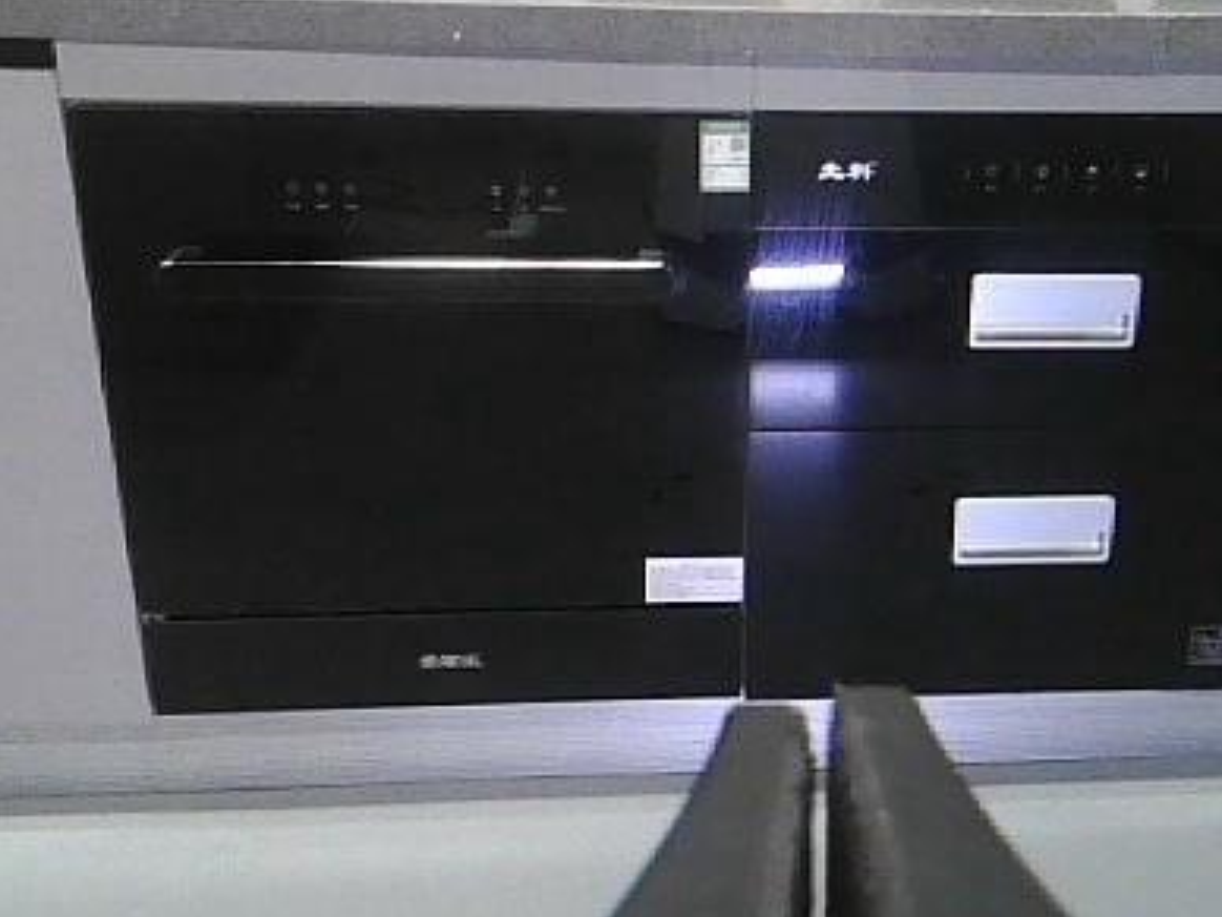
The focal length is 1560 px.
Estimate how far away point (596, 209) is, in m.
1.421
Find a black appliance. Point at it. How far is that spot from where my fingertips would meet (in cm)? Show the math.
Where the fingertips would meet: at (813, 798), depth ≈ 12.0 cm
Black appliance: at (426, 376), depth ≈ 145.9 cm
Ahead = object depth - fingertip depth = 145.9 - 12.0 = 133.9 cm
Right of the fingertips ≈ -35.9 cm
Down from the fingertips ≈ -6.0 cm
Distance = √(ahead² + right² + down²) = √(133.9² + (-35.9)² + (-6.0)²) = 138.8 cm
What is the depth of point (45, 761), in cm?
158.2
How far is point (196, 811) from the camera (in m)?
1.601
